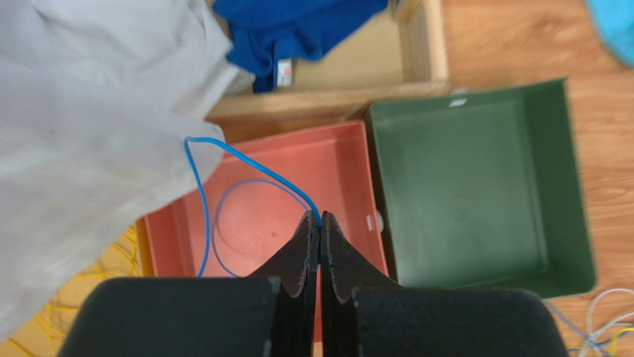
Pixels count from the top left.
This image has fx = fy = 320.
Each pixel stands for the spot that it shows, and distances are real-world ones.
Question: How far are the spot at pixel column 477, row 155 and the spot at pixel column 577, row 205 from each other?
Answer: Roughly 4 inches

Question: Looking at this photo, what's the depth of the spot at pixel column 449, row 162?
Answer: Roughly 14 inches

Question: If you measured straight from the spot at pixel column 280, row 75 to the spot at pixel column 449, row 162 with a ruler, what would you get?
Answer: Roughly 8 inches

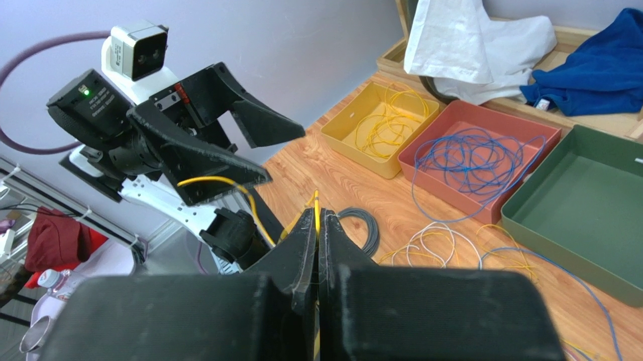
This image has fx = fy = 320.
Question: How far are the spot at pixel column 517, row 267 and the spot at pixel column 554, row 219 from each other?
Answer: Roughly 4 inches

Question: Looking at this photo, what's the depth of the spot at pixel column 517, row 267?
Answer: Roughly 19 inches

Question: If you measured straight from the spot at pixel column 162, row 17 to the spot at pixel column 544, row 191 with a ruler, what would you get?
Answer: Roughly 31 inches

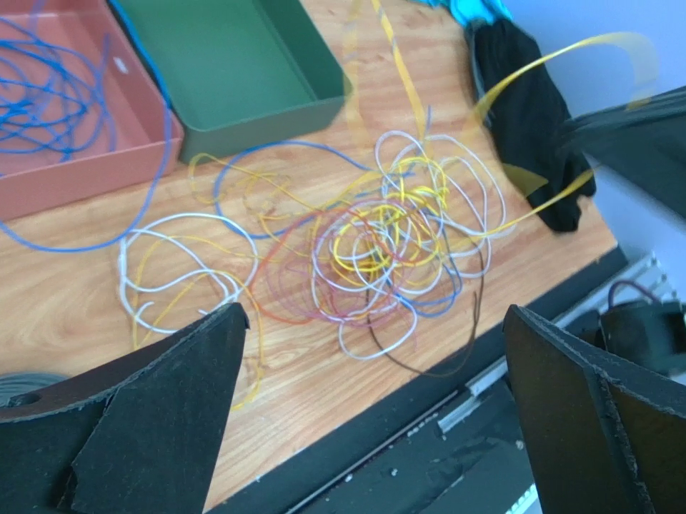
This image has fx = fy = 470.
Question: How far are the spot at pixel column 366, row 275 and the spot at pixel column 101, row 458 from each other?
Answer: Roughly 16 inches

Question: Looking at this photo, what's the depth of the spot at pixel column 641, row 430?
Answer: Roughly 3 inches

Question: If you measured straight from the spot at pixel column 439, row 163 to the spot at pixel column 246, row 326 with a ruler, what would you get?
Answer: Roughly 18 inches

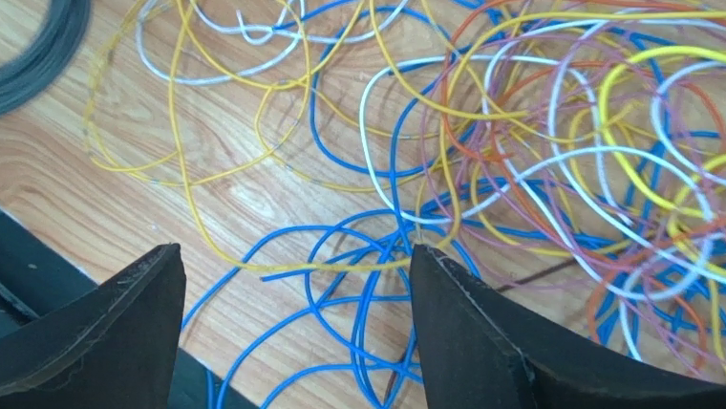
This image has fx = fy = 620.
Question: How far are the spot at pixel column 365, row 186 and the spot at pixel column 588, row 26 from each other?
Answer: Roughly 4 inches

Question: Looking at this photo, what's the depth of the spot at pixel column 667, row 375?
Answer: Roughly 3 inches

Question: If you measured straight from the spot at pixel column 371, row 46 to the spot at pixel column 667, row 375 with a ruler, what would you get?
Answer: Roughly 9 inches

